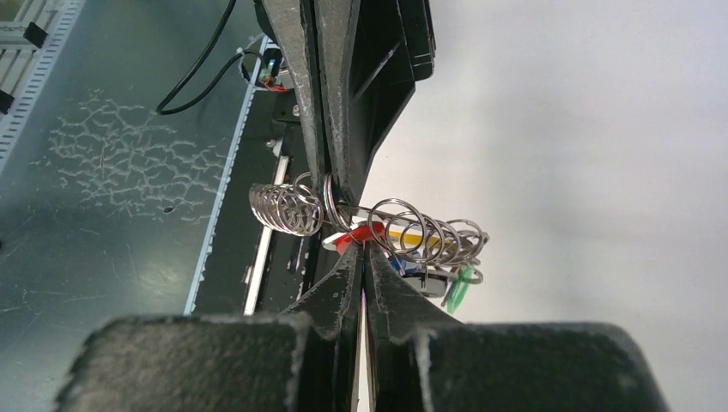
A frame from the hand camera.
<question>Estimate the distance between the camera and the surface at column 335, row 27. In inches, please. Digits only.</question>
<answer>4.8</answer>
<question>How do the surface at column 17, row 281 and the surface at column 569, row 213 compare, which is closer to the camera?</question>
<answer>surface at column 569, row 213</answer>
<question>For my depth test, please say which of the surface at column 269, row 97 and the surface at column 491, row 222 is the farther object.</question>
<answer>surface at column 269, row 97</answer>
